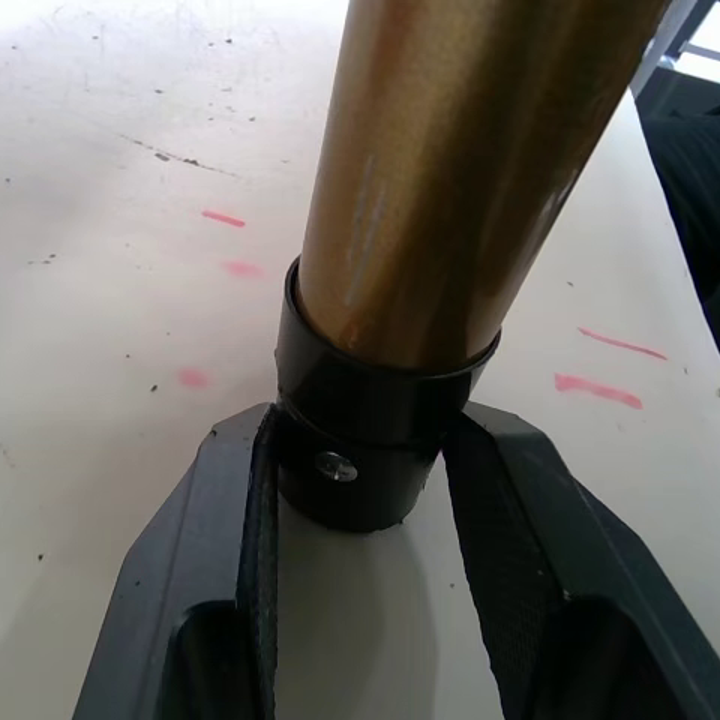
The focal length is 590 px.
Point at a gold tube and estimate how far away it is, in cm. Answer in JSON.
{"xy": [471, 108], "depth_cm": 5.5}
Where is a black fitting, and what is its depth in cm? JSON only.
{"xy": [360, 428], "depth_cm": 8.0}
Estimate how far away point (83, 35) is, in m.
0.204
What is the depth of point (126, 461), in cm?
10.1
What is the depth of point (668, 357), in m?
0.158
